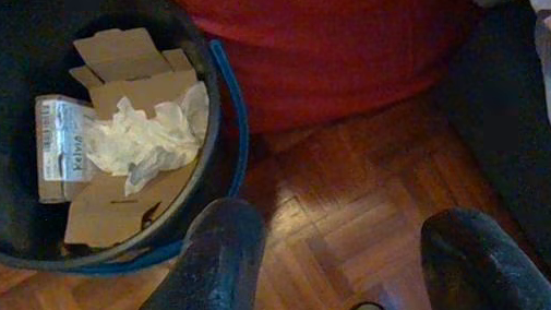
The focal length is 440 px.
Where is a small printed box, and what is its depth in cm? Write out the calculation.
Position in the image: (63, 144)
Opposite edges: (65, 96), (65, 201)
Size in pixels = 201 - 96 = 105 px
True size: about 12.8 cm
Distance from the camera = focal length * true size / size in pixels = 440 * 12.8 / 105 = 53.6 cm
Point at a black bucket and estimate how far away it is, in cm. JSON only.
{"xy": [219, 105], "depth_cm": 41.4}
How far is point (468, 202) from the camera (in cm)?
66.8
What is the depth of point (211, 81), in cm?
41.5
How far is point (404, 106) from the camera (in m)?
0.693
